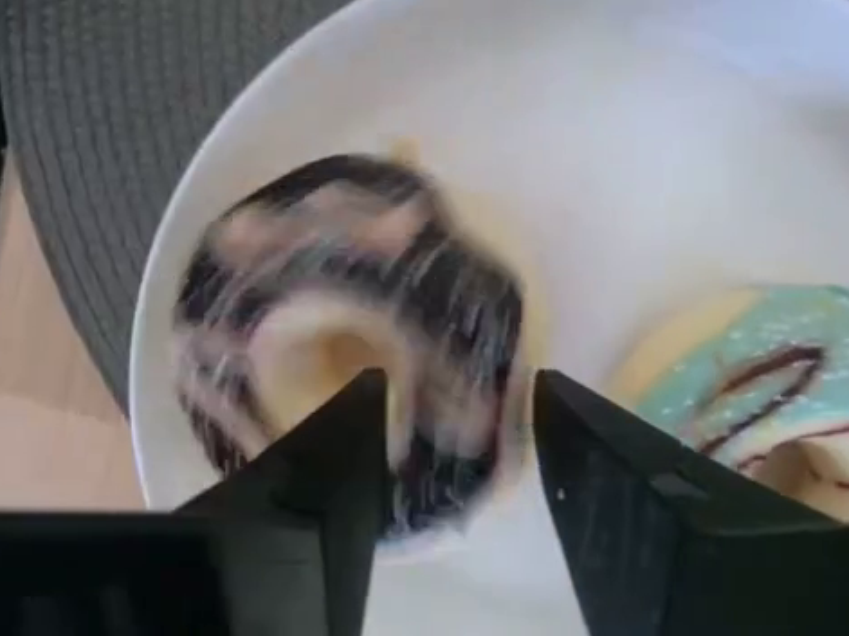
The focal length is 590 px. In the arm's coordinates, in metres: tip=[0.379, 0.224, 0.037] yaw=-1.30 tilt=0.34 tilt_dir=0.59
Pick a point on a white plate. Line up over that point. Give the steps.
White plate: pixel (640, 155)
Where the gripper would land: (461, 413)
Gap right in the picture ≈ 0.040 m
Gap up in the picture ≈ 0.054 m
Picture right, in the arm's axes = (cos(yaw), sin(yaw)) = (cos(-1.30), sin(-1.30)) = (0.267, -0.964)
Picture up, in the arm's axes = (-sin(yaw), cos(yaw)) = (0.964, 0.267)
Move = gap right × picture right + gap up × picture up = 0.040 × (0.267, -0.964) + 0.054 × (0.964, 0.267) = (0.063, -0.024) m
Goal = tip + move = (0.379, 0.224) + (0.063, -0.024) = (0.442, 0.200) m
Distance to move = √(0.063² + (-0.024)²) = 0.067 m
Already lined up (within 0.02 m)? 0.067 ≥ 0.02, so no
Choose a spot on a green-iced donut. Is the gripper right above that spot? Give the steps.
Green-iced donut: pixel (812, 397)
Where the gripper would land: (461, 413)
Gap right in the picture ≈ 0.065 m
Gap up in the picture ≈ 0.003 m
Picture right, in the arm's axes = (cos(yaw), sin(yaw)) = (cos(-1.30), sin(-1.30)) = (0.267, -0.964)
Picture up, in the arm's axes = (-sin(yaw), cos(yaw)) = (0.964, 0.267)
Move = gap right × picture right + gap up × picture up = 0.065 × (0.267, -0.964) + 0.003 × (0.964, 0.267) = (0.020, -0.062) m
Goal = tip + move = (0.379, 0.224) + (0.020, -0.062) = (0.399, 0.162) m
Distance to move = √(0.020² + (-0.062)²) = 0.065 m
Lined up (within 0.02 m)? 0.065 ≥ 0.02, so no
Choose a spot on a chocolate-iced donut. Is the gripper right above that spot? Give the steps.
Chocolate-iced donut: pixel (343, 334)
Where the gripper would land: (461, 413)
Gap right in the picture ≈ -0.023 m
Gap up in the picture ≈ 0.015 m
Picture right, in the arm's axes = (cos(yaw), sin(yaw)) = (cos(-1.30), sin(-1.30)) = (0.267, -0.964)
Picture up, in the arm's axes = (-sin(yaw), cos(yaw)) = (0.964, 0.267)
Move = gap right × picture right + gap up × picture up = -0.023 × (0.267, -0.964) + 0.015 × (0.964, 0.267) = (0.008, 0.026) m
Goal = tip + move = (0.379, 0.224) + (0.008, 0.026) = (0.387, 0.250) m
Distance to move = √(0.008² + 0.026²) = 0.027 m
Lined up (within 0.02 m)? 0.027 ≥ 0.02, so no
